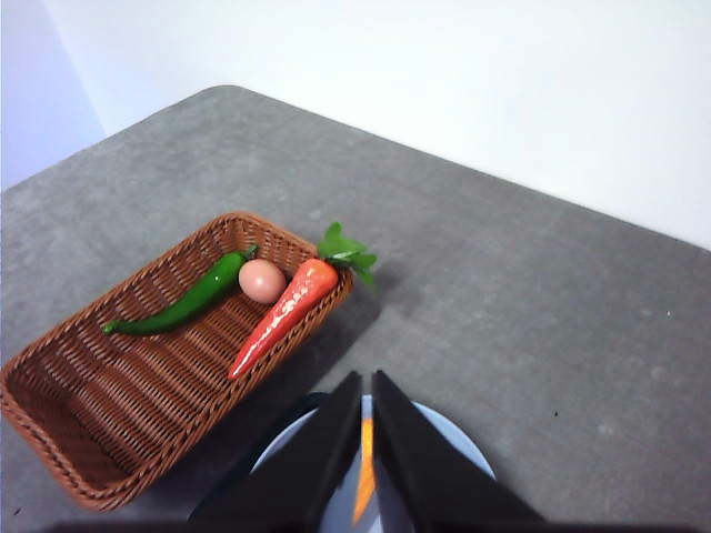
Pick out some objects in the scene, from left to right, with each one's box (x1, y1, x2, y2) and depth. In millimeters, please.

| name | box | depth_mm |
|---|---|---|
| brown wicker basket | [0, 212, 352, 510] | 456 |
| green chili pepper | [102, 245, 257, 335] | 537 |
| red carrot | [228, 223, 377, 380] | 466 |
| orange carrot | [229, 259, 338, 380] | 466 |
| brown egg | [239, 259, 287, 304] | 515 |

